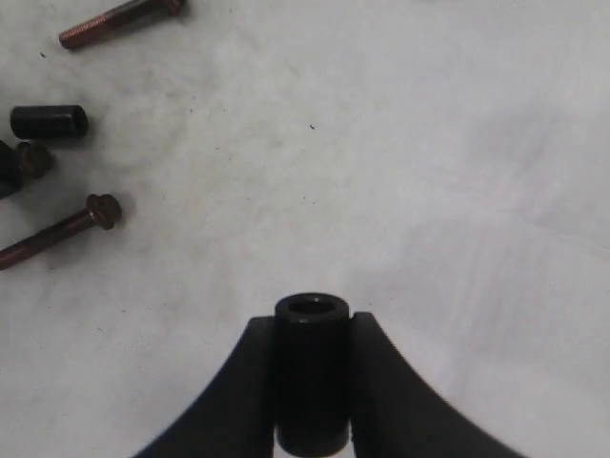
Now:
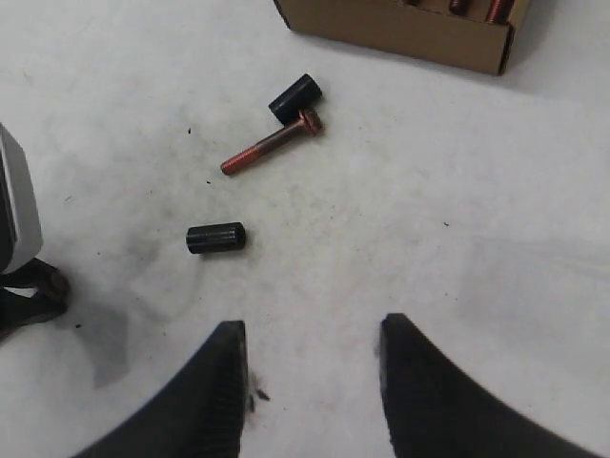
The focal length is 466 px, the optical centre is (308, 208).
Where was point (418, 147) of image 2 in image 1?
[292, 42]
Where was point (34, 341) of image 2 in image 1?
out of view
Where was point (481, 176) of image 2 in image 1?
[352, 79]
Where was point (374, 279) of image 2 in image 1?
[232, 179]
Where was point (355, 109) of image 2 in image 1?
out of view
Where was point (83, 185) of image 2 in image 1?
out of view
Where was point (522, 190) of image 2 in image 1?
[389, 98]
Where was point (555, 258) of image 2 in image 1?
[411, 168]
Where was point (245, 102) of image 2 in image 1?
out of view
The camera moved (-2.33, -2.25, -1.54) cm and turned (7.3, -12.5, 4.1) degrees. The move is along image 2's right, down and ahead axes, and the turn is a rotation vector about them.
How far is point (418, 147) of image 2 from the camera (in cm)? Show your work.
In image 1: (292, 42)
Lens distortion: small
Corrected for the turn = (292, 42) rotated by (-7.3, 12.5, -4.1) degrees = (384, 103)
Parallax in y = 103 - 147 = -44 px
Pixels from centre = 103 - 208 = -105 px
Depth = (focal length · move down - pixels from centre · move ahead) / parallax = (466 · (-2.25) - (-105) · (-1.54)) / (-44) = (-1048.5 - 161.7) / (-44) = -1210.2 / (-44) = 27.5 cm
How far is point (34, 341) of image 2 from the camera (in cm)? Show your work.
In image 1: out of view, so can't triangulate
Estimated depth ≈ 30.5 cm
